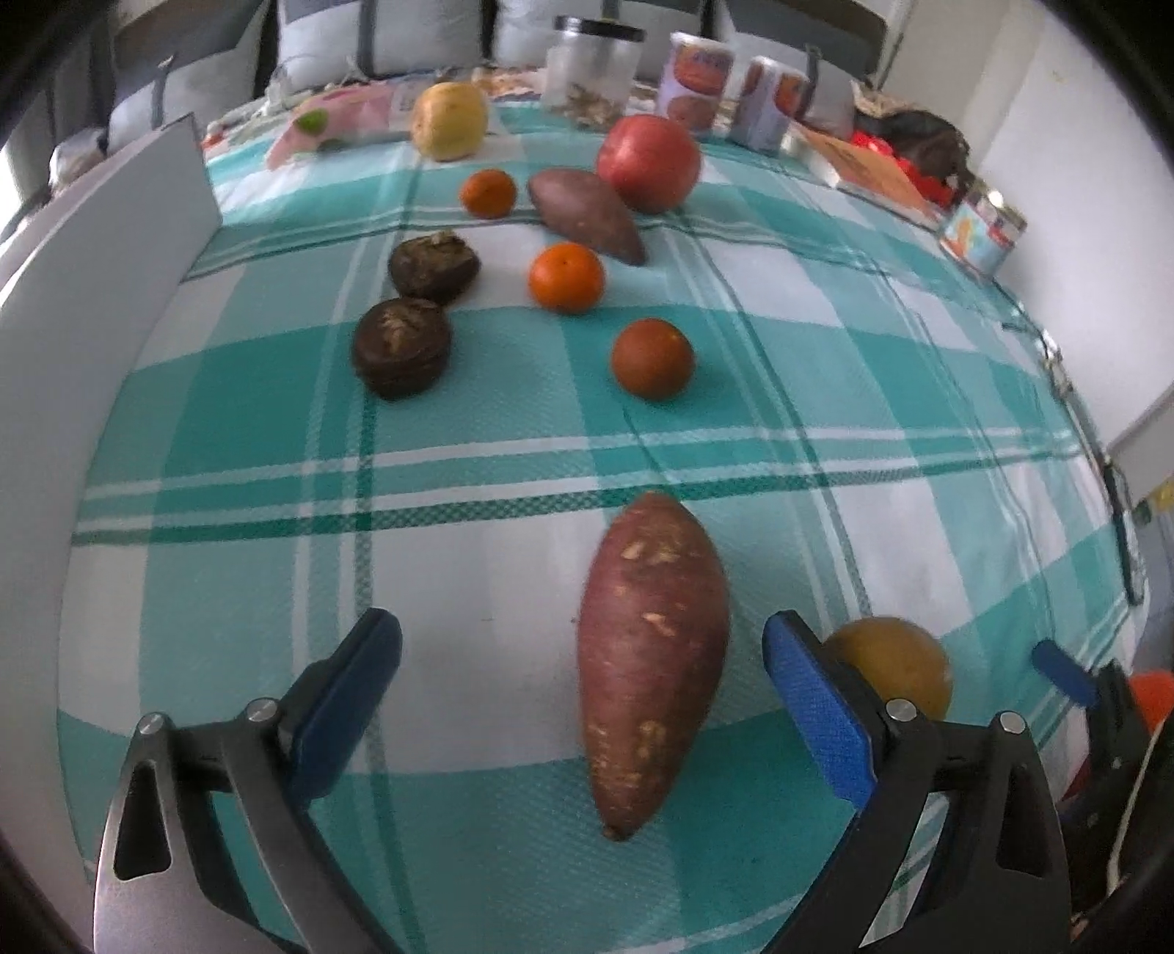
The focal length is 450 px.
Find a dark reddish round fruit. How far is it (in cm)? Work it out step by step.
Pixel: (654, 362)
Opposite edges: (615, 340), (690, 377)
Span in the image = √((690 − 615)² + (377 − 340)²) = 84 px
Actual span ≈ 3.0 cm
Distance = focal length × actual span / span in the image = 450 × 3.0 / 84 = 16.1 cm
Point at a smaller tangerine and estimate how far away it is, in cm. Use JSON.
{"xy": [569, 279], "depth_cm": 17.3}
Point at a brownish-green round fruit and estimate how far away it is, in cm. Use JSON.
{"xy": [894, 654], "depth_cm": 9.3}
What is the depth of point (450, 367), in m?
0.168
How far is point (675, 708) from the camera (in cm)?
9.3
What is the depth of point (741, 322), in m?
0.205
